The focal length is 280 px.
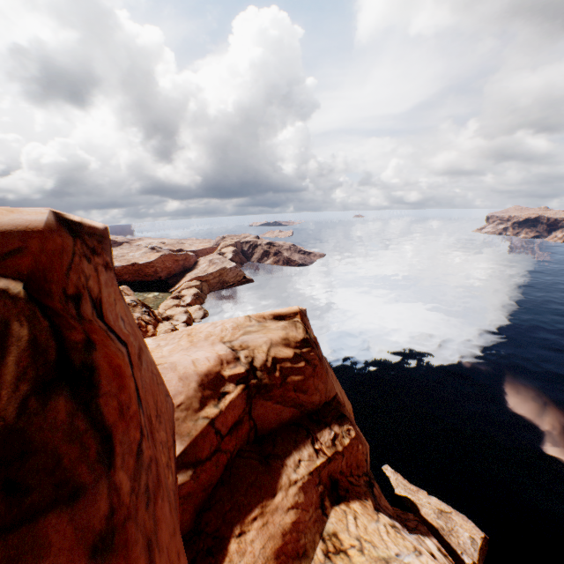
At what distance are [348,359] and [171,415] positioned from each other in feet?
151

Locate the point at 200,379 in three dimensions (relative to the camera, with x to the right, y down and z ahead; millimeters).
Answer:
(-4205, 5023, 14547)

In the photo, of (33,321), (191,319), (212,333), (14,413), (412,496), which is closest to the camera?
(14,413)

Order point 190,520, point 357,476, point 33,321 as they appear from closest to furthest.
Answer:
point 33,321 → point 190,520 → point 357,476

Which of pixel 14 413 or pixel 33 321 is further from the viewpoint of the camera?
pixel 33 321

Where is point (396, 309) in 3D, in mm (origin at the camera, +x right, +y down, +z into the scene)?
(28657, 6971, 70812)

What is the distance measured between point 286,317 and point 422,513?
2100 cm

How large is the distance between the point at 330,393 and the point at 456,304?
67023 mm

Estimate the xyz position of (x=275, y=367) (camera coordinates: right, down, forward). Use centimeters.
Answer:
(-40, 524, 1719)

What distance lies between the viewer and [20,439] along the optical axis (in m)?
2.27

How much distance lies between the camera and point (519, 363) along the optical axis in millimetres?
47125

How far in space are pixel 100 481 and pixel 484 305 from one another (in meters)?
86.5

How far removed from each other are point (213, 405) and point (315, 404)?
7.13 meters

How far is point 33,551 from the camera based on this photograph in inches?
77.4

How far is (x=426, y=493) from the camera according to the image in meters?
27.7

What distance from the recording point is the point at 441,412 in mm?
37500

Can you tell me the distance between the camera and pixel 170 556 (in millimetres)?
3762

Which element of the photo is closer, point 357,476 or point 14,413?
point 14,413

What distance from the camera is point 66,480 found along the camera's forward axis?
2.35 m

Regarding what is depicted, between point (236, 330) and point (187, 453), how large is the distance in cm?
903

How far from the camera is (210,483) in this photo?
11.9m

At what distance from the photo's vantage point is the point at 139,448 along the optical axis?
364 centimetres

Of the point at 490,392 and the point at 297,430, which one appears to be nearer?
the point at 297,430
